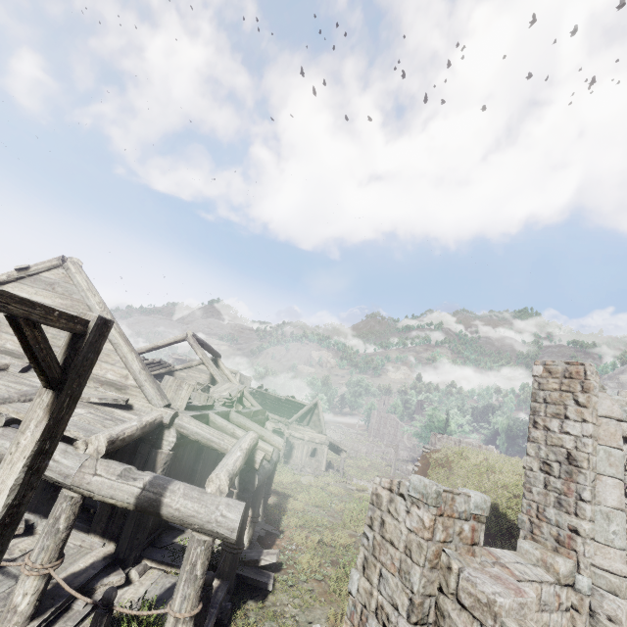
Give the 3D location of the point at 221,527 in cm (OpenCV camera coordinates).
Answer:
(-150, 349, 512)

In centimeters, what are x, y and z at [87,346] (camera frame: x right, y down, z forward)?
(-262, 38, 364)

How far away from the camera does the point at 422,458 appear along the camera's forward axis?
16.8 m

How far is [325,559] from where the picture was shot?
9.06 meters

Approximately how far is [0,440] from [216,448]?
12.9 feet

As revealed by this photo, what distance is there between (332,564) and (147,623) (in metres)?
5.46

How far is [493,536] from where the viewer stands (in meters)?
11.3

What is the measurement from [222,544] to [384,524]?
13.5 feet

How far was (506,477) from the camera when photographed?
524 inches

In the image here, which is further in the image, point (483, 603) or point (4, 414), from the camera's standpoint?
point (4, 414)

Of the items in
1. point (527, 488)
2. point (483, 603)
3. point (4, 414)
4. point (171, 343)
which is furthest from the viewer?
point (171, 343)

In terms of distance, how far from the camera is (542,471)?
7469mm

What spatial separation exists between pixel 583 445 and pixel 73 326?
32.1 feet

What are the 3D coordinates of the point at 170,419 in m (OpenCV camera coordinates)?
(-3.52, 2.63, 7.75)

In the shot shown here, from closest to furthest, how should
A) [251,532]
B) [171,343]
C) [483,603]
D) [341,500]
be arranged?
[483,603] < [251,532] < [341,500] < [171,343]

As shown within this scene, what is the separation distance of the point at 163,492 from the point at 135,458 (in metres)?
2.81

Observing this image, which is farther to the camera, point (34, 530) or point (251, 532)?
point (251, 532)

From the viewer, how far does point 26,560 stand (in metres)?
4.86

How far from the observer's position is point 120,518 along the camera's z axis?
23.0 feet

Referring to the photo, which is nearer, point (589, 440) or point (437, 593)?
point (437, 593)

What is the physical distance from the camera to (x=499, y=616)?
367cm

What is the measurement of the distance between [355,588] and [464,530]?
6.57ft

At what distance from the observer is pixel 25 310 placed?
9.68 ft
